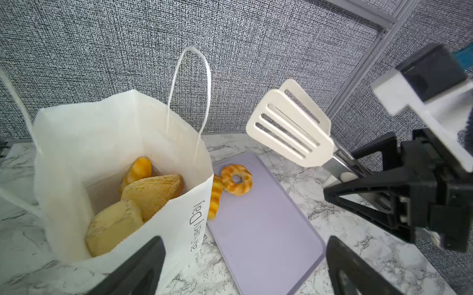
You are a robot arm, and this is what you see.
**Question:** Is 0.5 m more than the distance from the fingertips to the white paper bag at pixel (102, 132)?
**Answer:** yes

